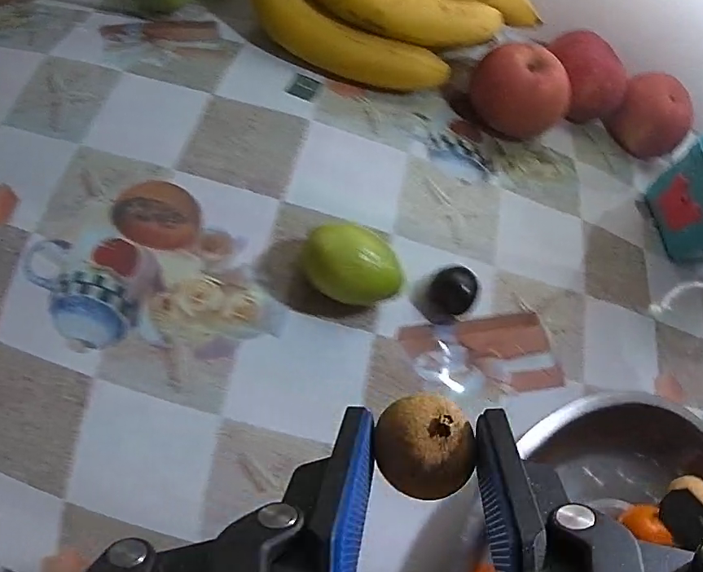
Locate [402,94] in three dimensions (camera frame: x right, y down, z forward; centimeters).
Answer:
(3.4, -13.9, 34.4)

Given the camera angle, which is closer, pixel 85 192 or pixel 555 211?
pixel 85 192

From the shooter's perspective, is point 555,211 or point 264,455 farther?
point 555,211

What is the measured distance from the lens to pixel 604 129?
0.40 m

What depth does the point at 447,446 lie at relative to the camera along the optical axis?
0.11 m

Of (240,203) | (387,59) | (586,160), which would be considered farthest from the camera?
(586,160)

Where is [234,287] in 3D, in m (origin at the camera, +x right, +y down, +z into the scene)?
(-0.062, 0.001, 0.258)

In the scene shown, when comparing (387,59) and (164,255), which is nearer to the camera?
(164,255)

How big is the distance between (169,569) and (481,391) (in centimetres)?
22.4

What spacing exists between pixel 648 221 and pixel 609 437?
19.9 centimetres

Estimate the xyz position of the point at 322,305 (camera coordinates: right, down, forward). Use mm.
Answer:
(-16, 11, 265)

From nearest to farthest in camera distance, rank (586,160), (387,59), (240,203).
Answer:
(240,203) → (387,59) → (586,160)

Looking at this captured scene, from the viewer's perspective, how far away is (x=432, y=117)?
1.115 ft

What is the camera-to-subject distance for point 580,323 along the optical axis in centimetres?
29.9

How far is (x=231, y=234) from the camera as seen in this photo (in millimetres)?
269

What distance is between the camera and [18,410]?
0.20 meters

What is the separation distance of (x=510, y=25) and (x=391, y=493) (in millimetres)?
341

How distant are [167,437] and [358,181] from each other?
0.597 ft

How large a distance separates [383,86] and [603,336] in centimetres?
22.8

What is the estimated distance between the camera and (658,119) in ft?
1.15

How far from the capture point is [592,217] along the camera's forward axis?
0.34 metres

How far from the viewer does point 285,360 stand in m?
0.25

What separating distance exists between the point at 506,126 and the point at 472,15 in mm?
85
